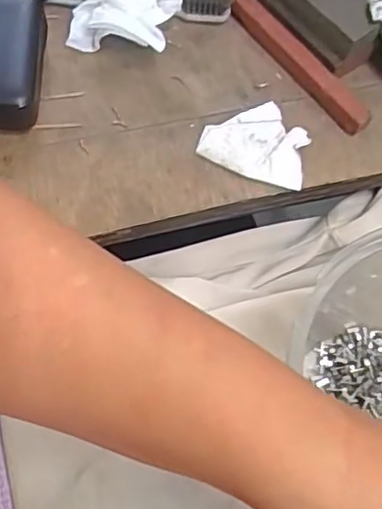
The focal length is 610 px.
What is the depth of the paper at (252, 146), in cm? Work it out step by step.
Edges: (197, 145), (303, 175)
Physical span ≈ 5.6 cm
Span in the image = sqrt((303 - 197)^2 + (175 - 145)^2) = 110 px
Depth = focal length * physical span / span in the image = 610 * 5.6 / 110 = 31.1 cm
